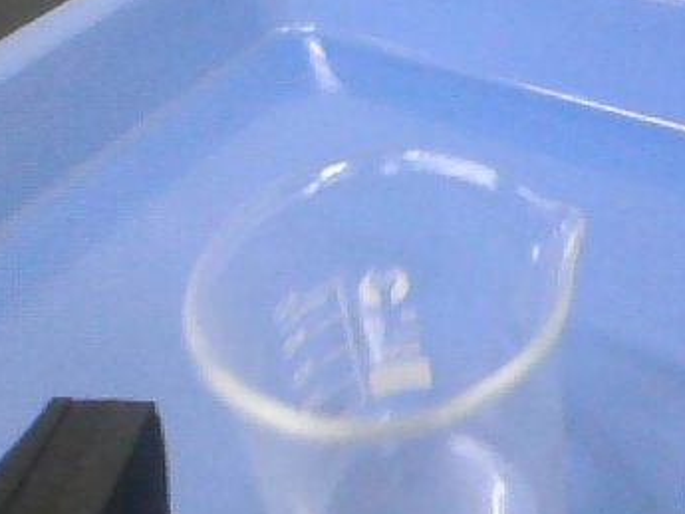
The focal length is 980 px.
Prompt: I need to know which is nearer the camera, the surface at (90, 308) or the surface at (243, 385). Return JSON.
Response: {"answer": "surface at (243, 385)"}

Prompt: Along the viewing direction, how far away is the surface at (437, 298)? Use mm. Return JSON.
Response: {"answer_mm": 210}

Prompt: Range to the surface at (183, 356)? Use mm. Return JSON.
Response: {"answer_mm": 212}

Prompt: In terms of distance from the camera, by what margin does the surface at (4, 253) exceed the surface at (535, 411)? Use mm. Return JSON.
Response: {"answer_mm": 47}

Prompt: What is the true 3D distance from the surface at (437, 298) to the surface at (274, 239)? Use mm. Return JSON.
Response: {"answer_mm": 37}

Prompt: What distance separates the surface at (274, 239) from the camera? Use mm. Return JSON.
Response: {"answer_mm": 214}

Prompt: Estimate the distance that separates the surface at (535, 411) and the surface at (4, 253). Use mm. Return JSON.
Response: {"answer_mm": 126}

